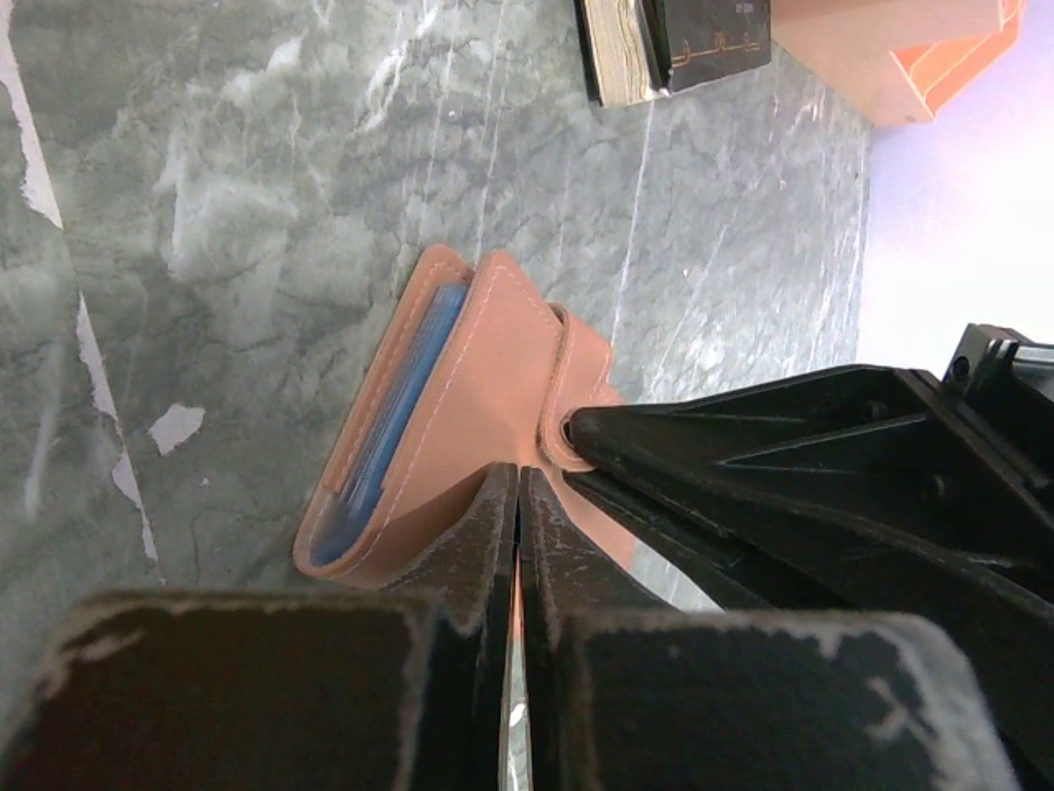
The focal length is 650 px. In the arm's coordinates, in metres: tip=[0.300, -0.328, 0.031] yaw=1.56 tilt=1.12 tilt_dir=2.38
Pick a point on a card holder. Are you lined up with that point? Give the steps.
Card holder: at (517, 363)
Where the gripper would land, going straight down: (530, 480)
Error right in the image ≈ 0.002 m
Error up in the image ≈ 0.026 m
Image right, in the arm's axes = (cos(yaw), sin(yaw)) = (cos(1.56), sin(1.56)) = (0.011, 1.000)
Image up, in the arm's axes = (-sin(yaw), cos(yaw)) = (-1.000, 0.011)
Move = error right * image right + error up * image up = 0.002 * (0.011, 1.000) + 0.026 * (-1.000, 0.011) = (-0.026, 0.002) m
Target = tip + move = (0.300, -0.328) + (-0.026, 0.002) = (0.274, -0.326) m
Length of the move = sqrt((-0.026)^2 + 0.002^2) = 0.026 m
Lined up (within 0.02 m)? 0.026 >= 0.02, so no
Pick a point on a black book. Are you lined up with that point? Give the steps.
Black book: at (646, 48)
Where the gripper would land, going straight down: (530, 480)
Error right in the image ≈ 0.050 m
Error up in the image ≈ 0.108 m
Image right, in the arm's axes = (cos(yaw), sin(yaw)) = (cos(1.56), sin(1.56)) = (0.011, 1.000)
Image up, in the arm's axes = (-sin(yaw), cos(yaw)) = (-1.000, 0.011)
Move = error right * image right + error up * image up = 0.050 * (0.011, 1.000) + 0.108 * (-1.000, 0.011) = (-0.107, 0.051) m
Target = tip + move = (0.300, -0.328) + (-0.107, 0.051) = (0.193, -0.277) m
Length of the move = sqrt((-0.107)^2 + 0.051^2) = 0.119 m
Lined up (within 0.02 m)? 0.119 >= 0.02, so no
